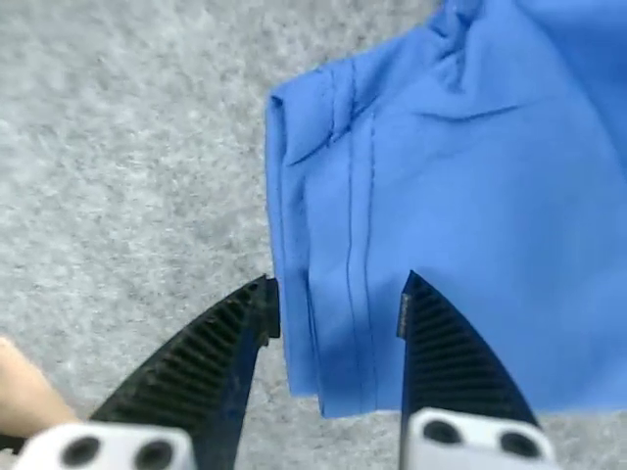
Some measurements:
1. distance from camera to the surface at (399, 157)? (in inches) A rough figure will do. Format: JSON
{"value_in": 5}
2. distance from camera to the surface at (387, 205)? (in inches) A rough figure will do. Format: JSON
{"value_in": 5}
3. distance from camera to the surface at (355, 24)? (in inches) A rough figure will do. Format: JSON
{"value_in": 4}
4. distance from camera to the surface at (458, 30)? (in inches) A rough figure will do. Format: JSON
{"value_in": 4}
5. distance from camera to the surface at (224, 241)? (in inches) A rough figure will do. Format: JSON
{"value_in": 5}
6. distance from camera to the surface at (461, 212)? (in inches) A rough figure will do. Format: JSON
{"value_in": 5}
